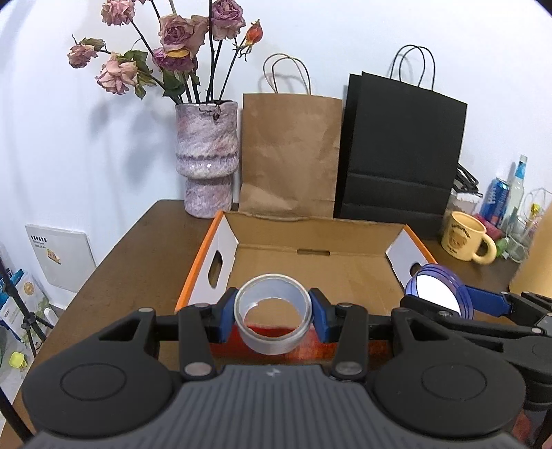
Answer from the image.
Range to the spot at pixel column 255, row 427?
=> Approximately 1.6in.
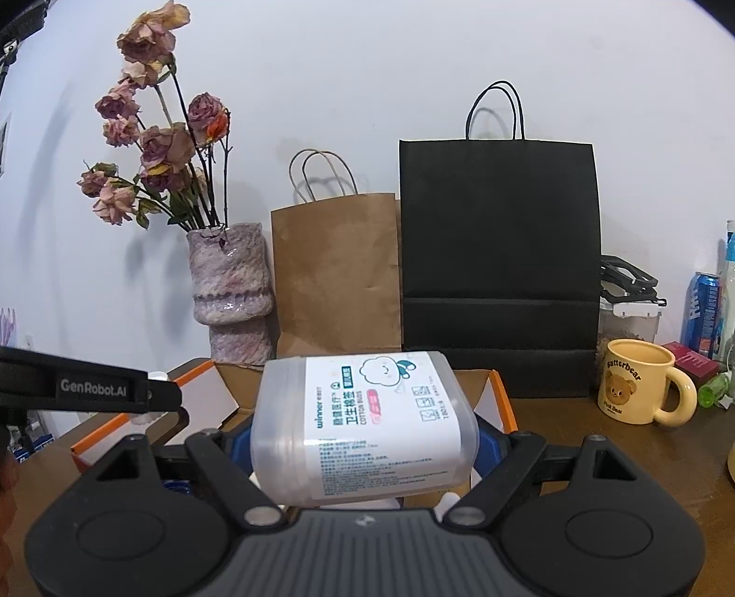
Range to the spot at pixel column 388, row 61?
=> Approximately 18.7in.
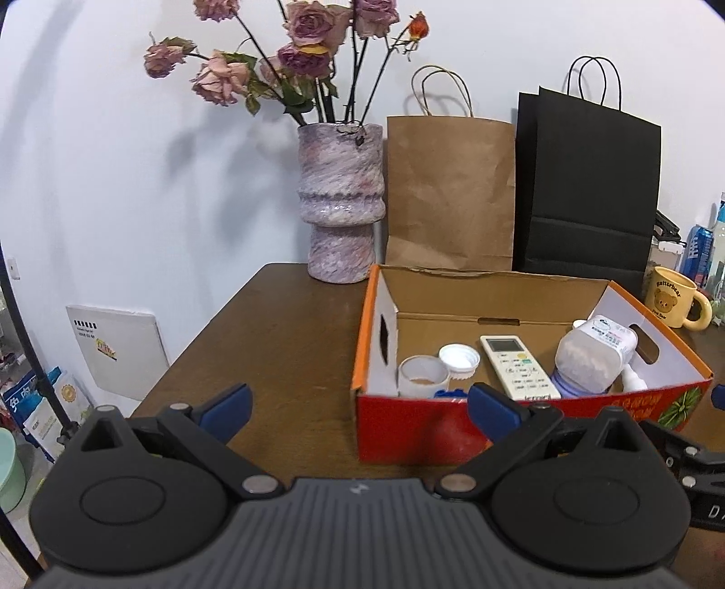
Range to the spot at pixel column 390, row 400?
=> Approximately 7.6in.
